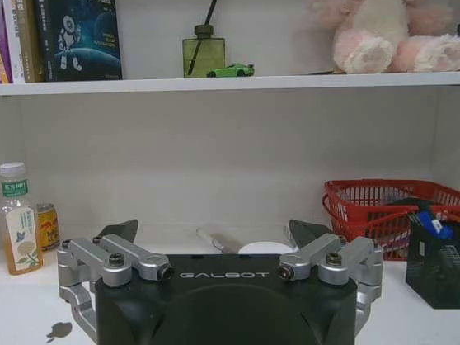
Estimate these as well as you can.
**Question:** how far is it the tiny green toy car located at (235, 70) to the small bottle located at (19, 220)
Tell me briefly.
**Answer:** About 0.460 m apart.

**Question:** which one closer to camera, the tiny green toy car located at (235, 70) or the small bottle located at (19, 220)? Answer in a sentence.
**Answer:** The closer one is the tiny green toy car.

**Question:** Please estimate the real-world length of the small bottle located at (19, 220), taking its longest visible dimension. Tell me briefly.
**Answer:** Approximately 0.205 m.

